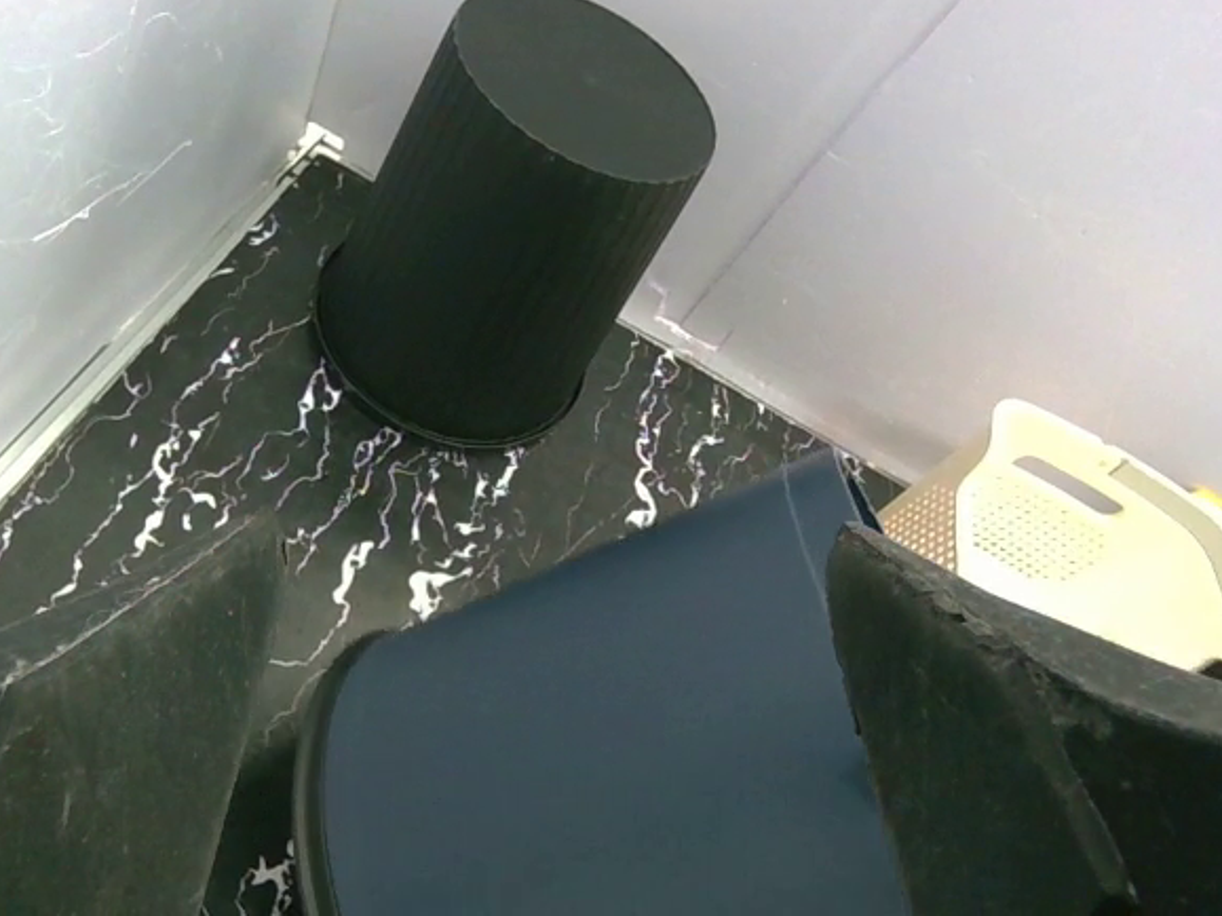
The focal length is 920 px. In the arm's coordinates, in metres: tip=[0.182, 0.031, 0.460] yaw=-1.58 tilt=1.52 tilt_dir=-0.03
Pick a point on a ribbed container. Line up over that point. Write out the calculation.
Ribbed container: pixel (558, 134)
Going straight down, the gripper lands at: (198, 913)
Error right in the picture ~ 0.078 m
Error up in the picture ~ 0.373 m
Picture right, in the arm's axes = (cos(yaw), sin(yaw)) = (cos(-1.58), sin(-1.58)) = (-0.009, -1.000)
Picture up, in the arm's axes = (-sin(yaw), cos(yaw)) = (1.000, -0.009)
Move = error right * picture right + error up * picture up = 0.078 * (-0.009, -1.000) + 0.373 * (1.000, -0.009) = (0.372, -0.081) m
New position = tip + move = (0.182, 0.031) + (0.372, -0.081) = (0.554, -0.050) m
Length of the move = sqrt(0.372**2 + (-0.081)**2) = 0.381 m
Already lined up (within 0.02 m)? 0.381 >= 0.02, so no
